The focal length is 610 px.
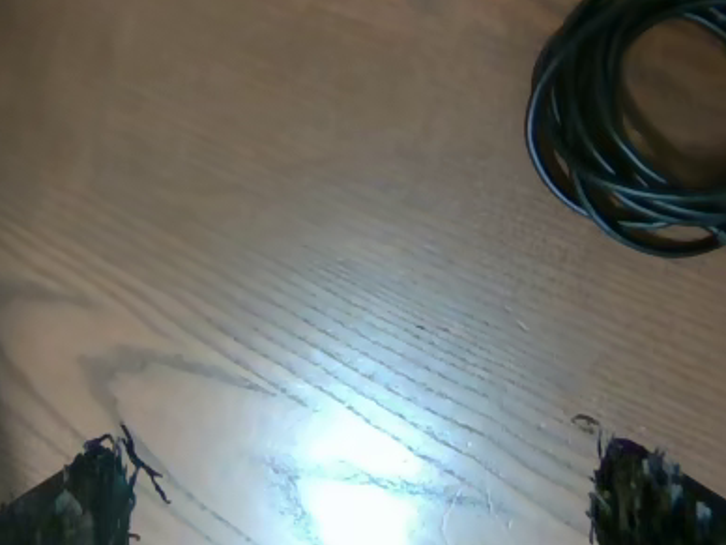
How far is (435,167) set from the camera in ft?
0.840

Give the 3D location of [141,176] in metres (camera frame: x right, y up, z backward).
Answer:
(-0.108, 0.047, -0.294)

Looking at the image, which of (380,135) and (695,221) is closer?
(695,221)

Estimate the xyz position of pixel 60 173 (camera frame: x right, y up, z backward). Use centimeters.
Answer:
(-15.4, 5.1, -30.6)

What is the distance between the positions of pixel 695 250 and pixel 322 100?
161 millimetres

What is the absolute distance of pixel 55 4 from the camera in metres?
0.299

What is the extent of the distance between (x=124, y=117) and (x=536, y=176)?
7.70 inches

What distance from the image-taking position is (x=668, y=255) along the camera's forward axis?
231mm

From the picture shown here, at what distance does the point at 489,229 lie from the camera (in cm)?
25.2

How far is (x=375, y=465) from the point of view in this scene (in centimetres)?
27.4

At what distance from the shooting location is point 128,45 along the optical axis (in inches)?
11.41

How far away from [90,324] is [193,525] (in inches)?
4.51

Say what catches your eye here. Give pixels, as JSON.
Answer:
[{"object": "coiled black cable", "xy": [710, 96]}]

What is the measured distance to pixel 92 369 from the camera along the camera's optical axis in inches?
12.22

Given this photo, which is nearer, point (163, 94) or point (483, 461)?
point (483, 461)

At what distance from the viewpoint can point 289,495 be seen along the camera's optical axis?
286mm

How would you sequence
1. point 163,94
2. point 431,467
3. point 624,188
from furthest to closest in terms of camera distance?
point 163,94 → point 431,467 → point 624,188

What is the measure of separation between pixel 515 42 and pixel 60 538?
23.3cm
